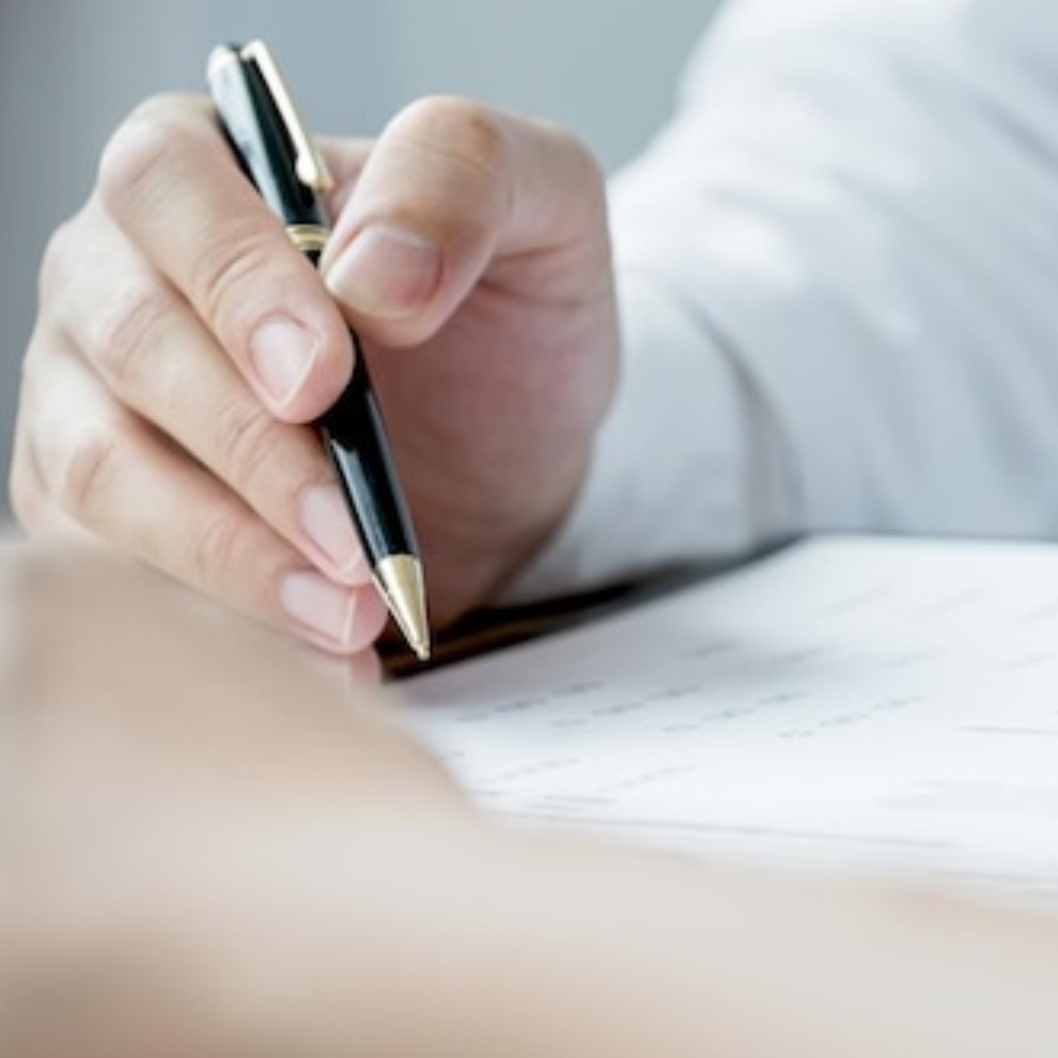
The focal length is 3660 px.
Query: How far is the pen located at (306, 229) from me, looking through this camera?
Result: ~72.8 cm
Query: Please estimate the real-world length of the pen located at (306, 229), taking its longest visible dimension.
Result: ~12.8 cm
